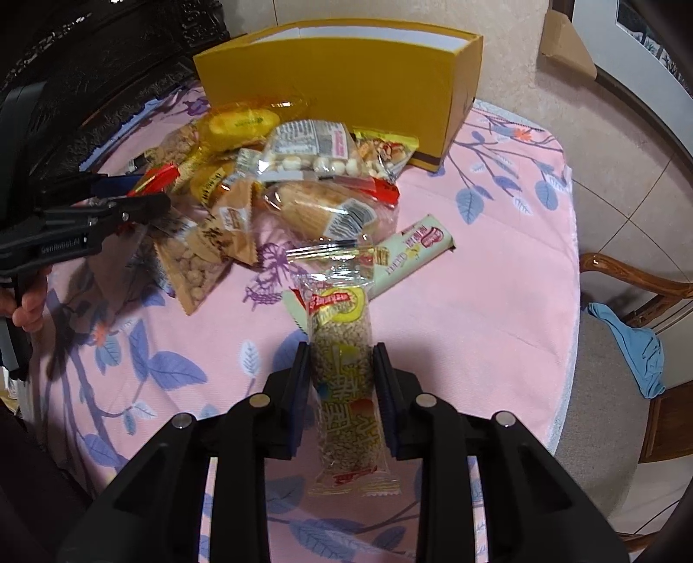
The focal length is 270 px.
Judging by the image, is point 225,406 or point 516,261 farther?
point 516,261

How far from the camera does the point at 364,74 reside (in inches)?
6.57

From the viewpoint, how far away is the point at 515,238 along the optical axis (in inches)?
7.21

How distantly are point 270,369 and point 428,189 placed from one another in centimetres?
18.9

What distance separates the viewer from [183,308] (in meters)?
0.170

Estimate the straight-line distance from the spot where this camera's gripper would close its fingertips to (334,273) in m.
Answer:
0.042

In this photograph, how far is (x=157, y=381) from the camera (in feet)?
0.482

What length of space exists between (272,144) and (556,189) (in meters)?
0.294

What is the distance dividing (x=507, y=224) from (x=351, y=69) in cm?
18.4

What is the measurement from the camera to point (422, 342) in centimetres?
15.4

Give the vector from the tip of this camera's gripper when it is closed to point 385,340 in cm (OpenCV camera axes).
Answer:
(2.4, -0.2, 2.7)

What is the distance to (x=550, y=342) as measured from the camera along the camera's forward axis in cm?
14.2

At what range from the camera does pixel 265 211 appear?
0.557 feet

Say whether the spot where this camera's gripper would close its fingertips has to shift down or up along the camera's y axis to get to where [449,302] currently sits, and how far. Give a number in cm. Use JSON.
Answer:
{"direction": "up", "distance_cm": 2.4}

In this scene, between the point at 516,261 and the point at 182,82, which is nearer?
the point at 516,261

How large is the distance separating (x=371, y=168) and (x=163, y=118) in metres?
0.519

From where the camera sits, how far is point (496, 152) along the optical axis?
0.245 meters

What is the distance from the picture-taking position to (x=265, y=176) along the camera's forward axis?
0.522 ft

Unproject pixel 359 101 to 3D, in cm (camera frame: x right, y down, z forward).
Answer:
(1.3, -15.9, 19.4)

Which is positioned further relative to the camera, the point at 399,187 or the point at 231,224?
the point at 399,187

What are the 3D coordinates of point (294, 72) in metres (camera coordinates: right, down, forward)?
(-0.047, -0.200, 0.190)

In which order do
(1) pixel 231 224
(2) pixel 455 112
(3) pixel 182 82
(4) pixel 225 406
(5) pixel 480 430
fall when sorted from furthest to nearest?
(3) pixel 182 82 > (2) pixel 455 112 > (1) pixel 231 224 > (4) pixel 225 406 > (5) pixel 480 430

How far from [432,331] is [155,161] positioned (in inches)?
12.43

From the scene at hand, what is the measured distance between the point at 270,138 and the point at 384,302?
0.515ft

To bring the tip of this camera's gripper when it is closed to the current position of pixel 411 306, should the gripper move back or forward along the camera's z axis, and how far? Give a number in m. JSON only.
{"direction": "forward", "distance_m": 0.036}

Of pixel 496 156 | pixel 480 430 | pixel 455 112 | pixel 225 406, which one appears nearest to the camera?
pixel 480 430

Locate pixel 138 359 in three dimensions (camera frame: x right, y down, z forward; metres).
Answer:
(-0.159, 0.059, 0.154)
